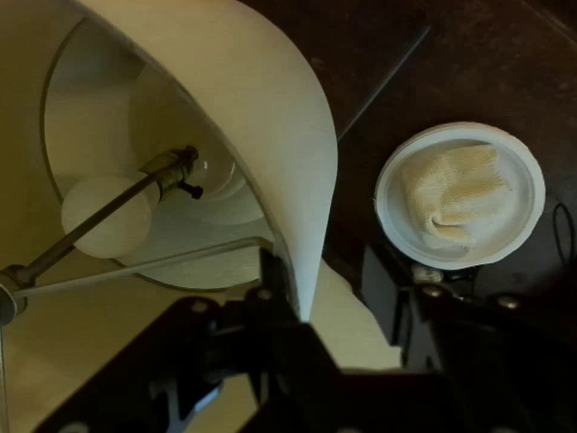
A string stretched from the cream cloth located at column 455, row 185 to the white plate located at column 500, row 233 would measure 126 mm.
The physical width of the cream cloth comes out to 159 mm.
